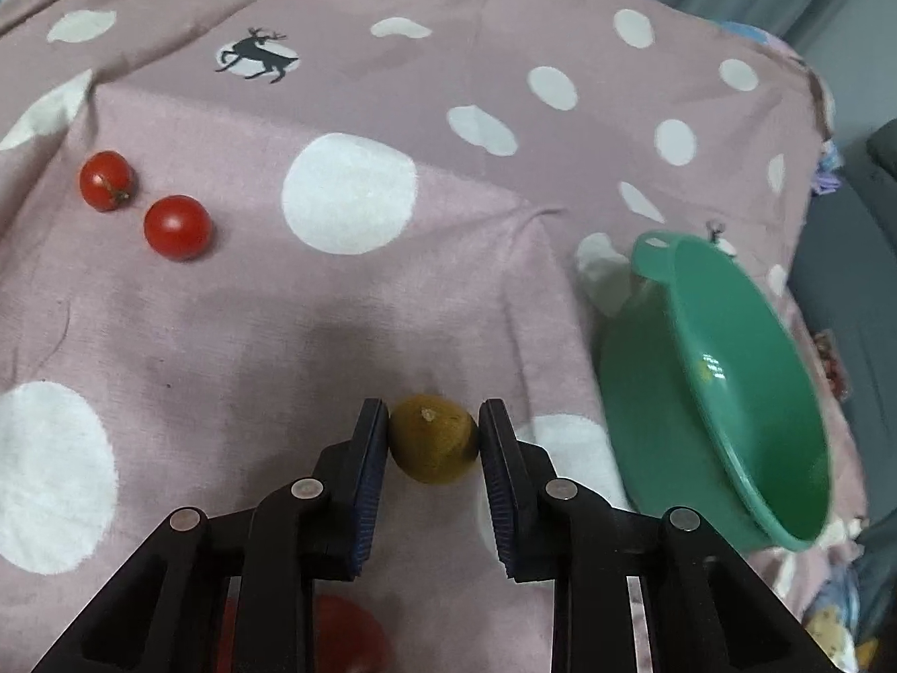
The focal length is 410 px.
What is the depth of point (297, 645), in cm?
4.2
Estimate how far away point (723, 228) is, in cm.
48.7
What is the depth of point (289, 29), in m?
0.31
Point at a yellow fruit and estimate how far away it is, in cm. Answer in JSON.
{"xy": [434, 447], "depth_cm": 11.0}
